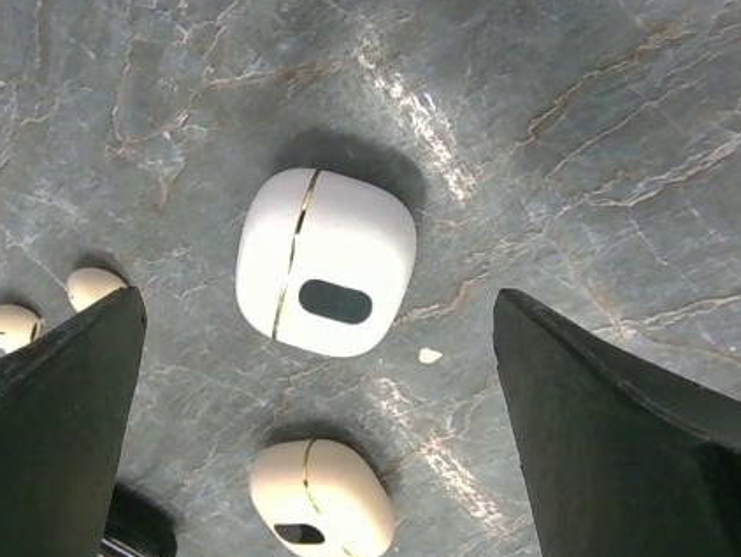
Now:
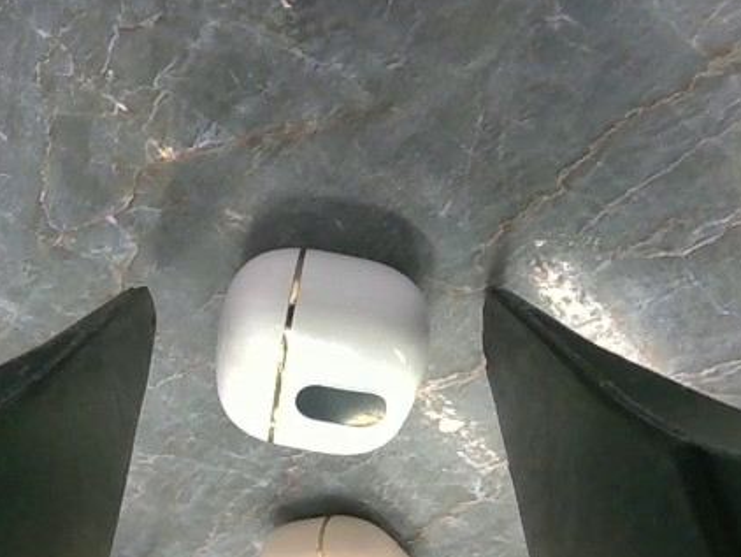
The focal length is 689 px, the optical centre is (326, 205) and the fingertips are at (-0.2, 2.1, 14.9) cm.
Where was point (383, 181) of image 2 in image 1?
[389, 118]
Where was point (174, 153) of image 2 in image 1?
[225, 80]
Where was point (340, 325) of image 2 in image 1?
[342, 245]
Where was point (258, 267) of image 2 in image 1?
[279, 183]
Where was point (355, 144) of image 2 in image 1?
[369, 84]
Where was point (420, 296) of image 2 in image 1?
[412, 225]
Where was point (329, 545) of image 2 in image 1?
[313, 463]
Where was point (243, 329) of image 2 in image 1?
[260, 243]
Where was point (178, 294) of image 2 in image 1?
[212, 208]
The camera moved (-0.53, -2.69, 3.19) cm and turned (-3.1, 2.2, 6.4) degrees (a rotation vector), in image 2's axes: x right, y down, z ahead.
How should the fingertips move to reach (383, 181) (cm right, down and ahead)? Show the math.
Match in image 1: (389, 118)
Lens distortion: small
With the camera's turn undone = (389, 118) rotated by (3.1, -2.2, -6.4) degrees = (351, 75)
Disparity in y = 75 - 181 = -106 px
Pixels from centre = 75 - 205 = -130 px
Depth = (focal length * move down - pixels from centre * move ahead) / disparity = (689 * (-2.69) - (-130) * 3.19) / (-106) = (-1853.41 - (-414.7)) / (-106) = -1438.71 / (-106) = 13.6 cm
Right of the camera = (x - centre x) * depth / focal length = (383 - 326) * 13.6 / 689 = 1.1 cm
Down from the camera = (y - centre y) * depth / focal length = (181 - 205) * 13.6 / 689 = -0.5 cm
From the fingertips = (right, down, depth) - fingertips = (1.1, -0.5, 13.6) - (-0.2, 2.1, 14.9) = (1.3, -2.6, -1.3) cm
Between the fingers? no
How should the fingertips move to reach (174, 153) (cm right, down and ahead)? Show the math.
Match in image 1: (225, 80)
Lens distortion: small
With the camera's turn undone = (225, 80) rotated by (3.1, -2.2, -6.4) degrees = (181, 54)
Disparity in y = 54 - 153 = -99 px
Pixels from centre = 54 - 205 = -151 px
Depth = (focal length * move down - pixels from centre * move ahead) / disparity = (689 * (-2.69) - (-151) * 3.19) / (-99) = (-1853.41 - (-481.69)) / (-99) = -1371.72 / (-99) = 13.9 cm
Right of the camera = (x - centre x) * depth / focal length = (174 - 326) * 13.9 / 689 = -3.1 cm
Down from the camera = (y - centre y) * depth / focal length = (153 - 205) * 13.9 / 689 = -1.0 cm
From the fingertips = (right, down, depth) - fingertips = (-3.1, -1.0, 13.9) - (-0.2, 2.1, 14.9) = (-2.9, -3.1, -1.0) cm
Between the fingers? no
